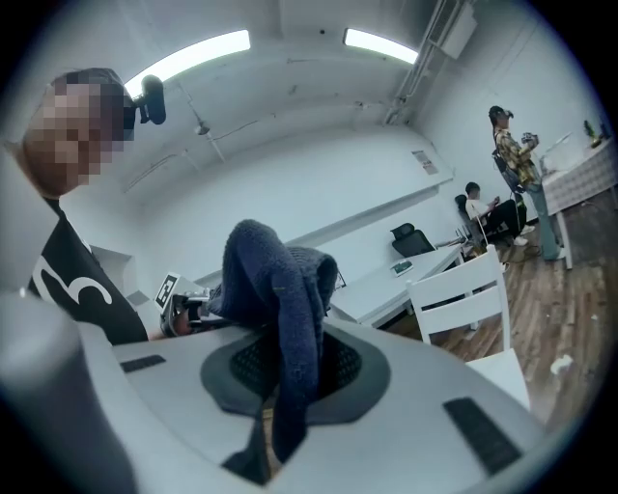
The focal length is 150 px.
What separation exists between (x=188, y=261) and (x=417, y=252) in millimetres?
2680

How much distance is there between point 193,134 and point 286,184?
131.7 centimetres

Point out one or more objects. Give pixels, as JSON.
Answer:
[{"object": "cloth", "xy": [281, 300]}, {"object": "chair", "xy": [473, 290]}]

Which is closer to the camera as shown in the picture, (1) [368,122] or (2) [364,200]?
(2) [364,200]

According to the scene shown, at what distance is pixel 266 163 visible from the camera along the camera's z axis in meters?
1.78

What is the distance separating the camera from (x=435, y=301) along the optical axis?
396 millimetres

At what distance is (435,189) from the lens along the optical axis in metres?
1.99

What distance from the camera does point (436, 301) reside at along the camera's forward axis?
15.41 inches

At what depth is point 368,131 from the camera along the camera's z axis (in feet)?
6.71

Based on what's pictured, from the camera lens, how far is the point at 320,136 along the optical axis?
6.376 feet

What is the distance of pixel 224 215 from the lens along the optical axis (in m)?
1.61

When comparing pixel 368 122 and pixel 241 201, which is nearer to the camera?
pixel 241 201

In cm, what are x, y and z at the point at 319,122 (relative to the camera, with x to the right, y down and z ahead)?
(21.7, -190.0, 182.6)

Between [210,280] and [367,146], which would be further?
[367,146]

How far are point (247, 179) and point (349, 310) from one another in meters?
1.83

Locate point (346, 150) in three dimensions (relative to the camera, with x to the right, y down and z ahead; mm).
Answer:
(612, -1438, 1901)

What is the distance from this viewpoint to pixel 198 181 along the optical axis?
1.70 m

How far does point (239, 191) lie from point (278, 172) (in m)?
0.55
